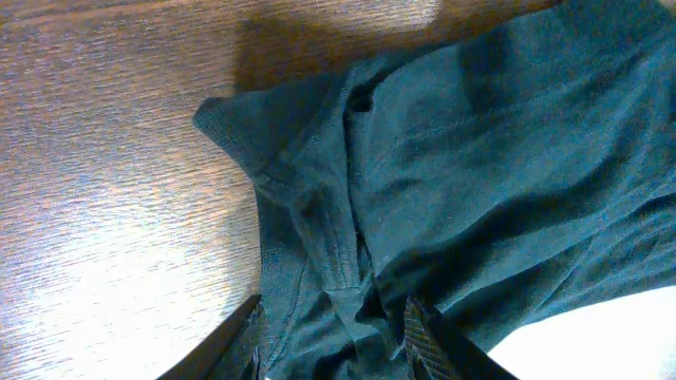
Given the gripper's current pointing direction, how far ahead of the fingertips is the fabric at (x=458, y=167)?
2.3in in the pointing direction.
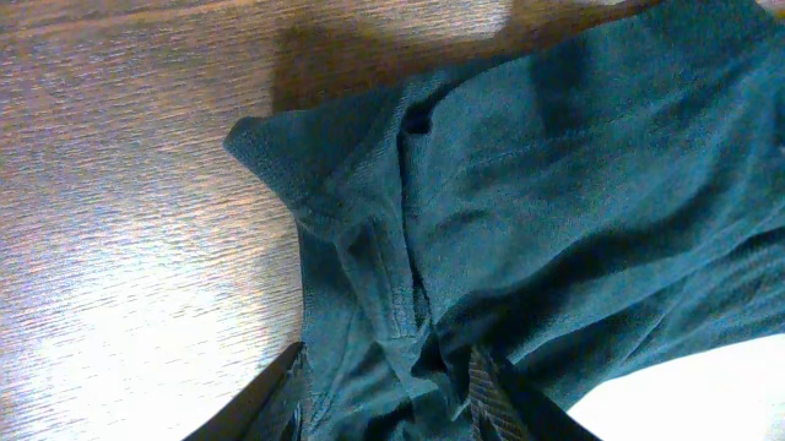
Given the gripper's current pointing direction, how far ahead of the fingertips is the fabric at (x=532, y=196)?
2.3in in the pointing direction.
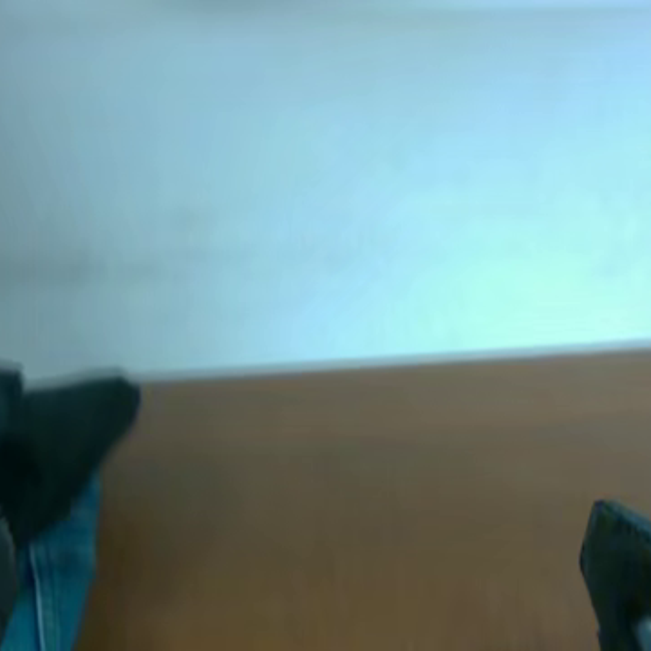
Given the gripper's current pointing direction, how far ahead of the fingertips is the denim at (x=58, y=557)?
7.3in in the pointing direction.
